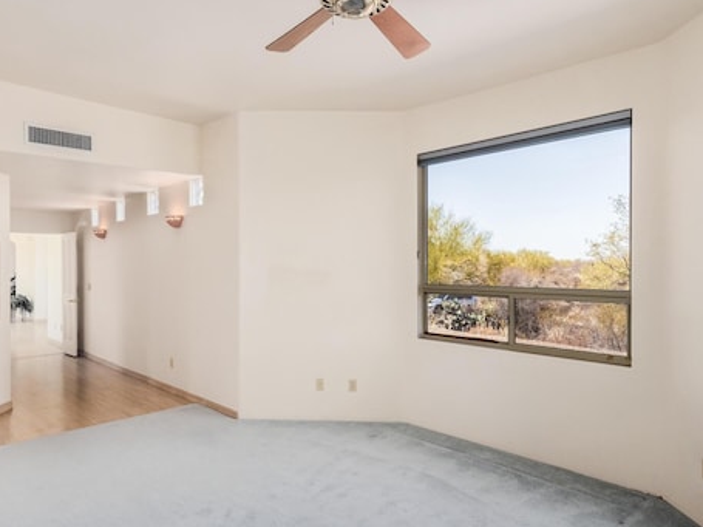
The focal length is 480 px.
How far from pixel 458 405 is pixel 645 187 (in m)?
2.09

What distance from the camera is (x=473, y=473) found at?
11.1 feet

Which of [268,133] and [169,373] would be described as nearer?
[268,133]

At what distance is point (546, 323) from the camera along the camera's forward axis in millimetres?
3706

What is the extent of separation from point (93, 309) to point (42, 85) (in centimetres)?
428

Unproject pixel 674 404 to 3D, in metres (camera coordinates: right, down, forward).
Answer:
(1.94, 0.85, 3.10)

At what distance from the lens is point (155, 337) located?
224 inches

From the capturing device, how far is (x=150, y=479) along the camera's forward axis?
309cm

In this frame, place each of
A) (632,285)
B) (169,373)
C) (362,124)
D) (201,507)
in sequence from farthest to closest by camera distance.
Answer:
(169,373)
(362,124)
(632,285)
(201,507)

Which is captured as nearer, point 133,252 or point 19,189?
point 19,189

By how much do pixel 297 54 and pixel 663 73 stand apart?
2284 mm

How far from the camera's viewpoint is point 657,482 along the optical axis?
10.4 feet

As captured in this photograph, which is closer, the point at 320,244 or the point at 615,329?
the point at 615,329

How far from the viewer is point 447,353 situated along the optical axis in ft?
13.7

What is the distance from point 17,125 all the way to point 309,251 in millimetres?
2583

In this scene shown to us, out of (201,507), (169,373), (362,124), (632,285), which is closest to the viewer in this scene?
(201,507)

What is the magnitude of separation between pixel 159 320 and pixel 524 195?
4.18 m

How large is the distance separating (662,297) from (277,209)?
3.02 meters

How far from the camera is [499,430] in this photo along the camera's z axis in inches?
152

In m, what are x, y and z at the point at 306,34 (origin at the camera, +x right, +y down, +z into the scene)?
(-0.23, -1.12, 2.39)

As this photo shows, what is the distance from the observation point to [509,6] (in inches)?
109

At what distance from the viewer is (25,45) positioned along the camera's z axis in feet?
9.66

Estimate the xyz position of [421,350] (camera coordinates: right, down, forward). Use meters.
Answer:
(0.60, 0.76, 4.32)
